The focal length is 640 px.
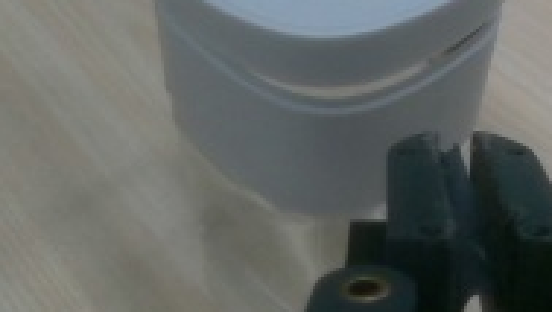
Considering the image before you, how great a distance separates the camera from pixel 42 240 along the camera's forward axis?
0.237m

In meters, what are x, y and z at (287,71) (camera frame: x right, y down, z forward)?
(0.003, -0.017, 0.129)

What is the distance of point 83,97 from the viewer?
0.935 ft

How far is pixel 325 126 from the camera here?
0.445 ft

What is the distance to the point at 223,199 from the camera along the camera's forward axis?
0.808 ft

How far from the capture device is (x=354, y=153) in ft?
0.465

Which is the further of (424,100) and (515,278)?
(424,100)

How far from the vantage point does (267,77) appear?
0.133 metres

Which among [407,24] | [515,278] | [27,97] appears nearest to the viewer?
[515,278]

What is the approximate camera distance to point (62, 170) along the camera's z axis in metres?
0.258

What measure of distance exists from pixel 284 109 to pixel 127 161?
0.454 feet

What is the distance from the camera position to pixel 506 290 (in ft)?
0.246

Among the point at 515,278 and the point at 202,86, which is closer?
the point at 515,278

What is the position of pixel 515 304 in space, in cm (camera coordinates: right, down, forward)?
(2.9, 1.8, 7.3)

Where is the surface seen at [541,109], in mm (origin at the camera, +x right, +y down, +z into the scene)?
(122, -22, 276)

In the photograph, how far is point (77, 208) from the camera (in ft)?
0.807

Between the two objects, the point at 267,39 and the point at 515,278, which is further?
the point at 267,39

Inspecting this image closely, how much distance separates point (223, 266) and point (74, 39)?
145 mm

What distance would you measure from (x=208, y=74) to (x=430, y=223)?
80mm

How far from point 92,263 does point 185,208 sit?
0.119 feet

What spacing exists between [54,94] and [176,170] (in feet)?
0.226

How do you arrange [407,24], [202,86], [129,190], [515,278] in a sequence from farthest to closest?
[129,190] > [202,86] > [407,24] > [515,278]

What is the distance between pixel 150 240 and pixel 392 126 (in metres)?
0.123
